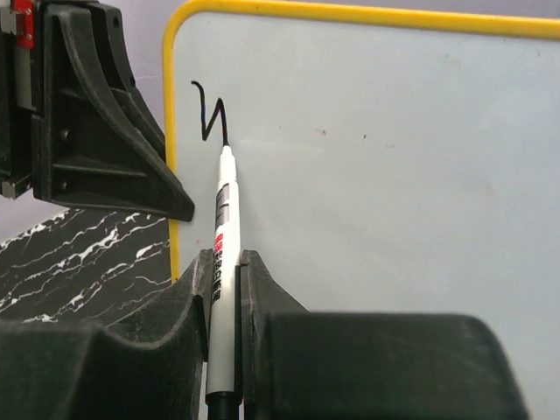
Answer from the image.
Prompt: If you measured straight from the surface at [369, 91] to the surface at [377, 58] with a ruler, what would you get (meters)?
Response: Estimated: 0.013 metres.

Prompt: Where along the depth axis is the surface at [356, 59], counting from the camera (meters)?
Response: It's about 0.161 metres away.

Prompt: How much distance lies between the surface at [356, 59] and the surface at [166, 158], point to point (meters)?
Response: I get 0.112 metres.

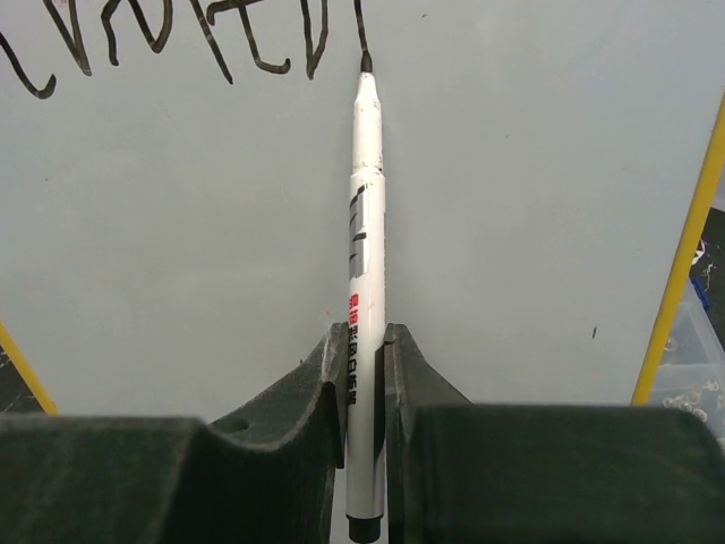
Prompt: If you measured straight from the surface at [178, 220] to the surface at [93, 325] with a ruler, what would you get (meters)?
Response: Estimated: 0.070 metres.

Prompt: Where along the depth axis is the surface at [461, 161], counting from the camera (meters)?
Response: It's about 0.154 metres away.

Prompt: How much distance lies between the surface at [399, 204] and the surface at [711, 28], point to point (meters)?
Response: I get 0.099 metres.

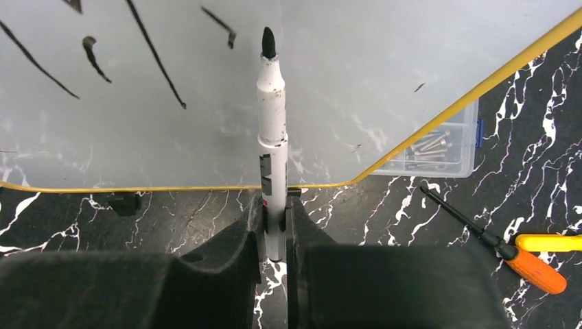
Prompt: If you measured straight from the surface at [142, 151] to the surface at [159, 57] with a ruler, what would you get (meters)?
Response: Estimated: 0.092 metres.

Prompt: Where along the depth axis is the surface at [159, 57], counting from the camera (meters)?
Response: It's about 0.087 metres away.

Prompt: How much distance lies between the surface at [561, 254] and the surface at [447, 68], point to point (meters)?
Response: I get 0.377 metres.

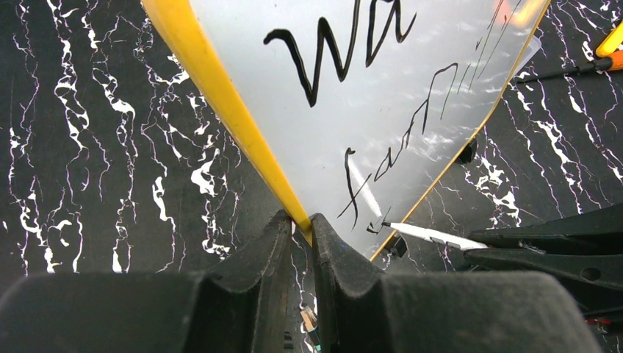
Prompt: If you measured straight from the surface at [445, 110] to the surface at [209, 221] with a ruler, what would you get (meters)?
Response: Estimated: 0.268 metres.

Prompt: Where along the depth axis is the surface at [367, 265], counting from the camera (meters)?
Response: It's about 0.085 metres away.

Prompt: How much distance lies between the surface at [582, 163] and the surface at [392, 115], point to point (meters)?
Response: I get 0.403 metres.

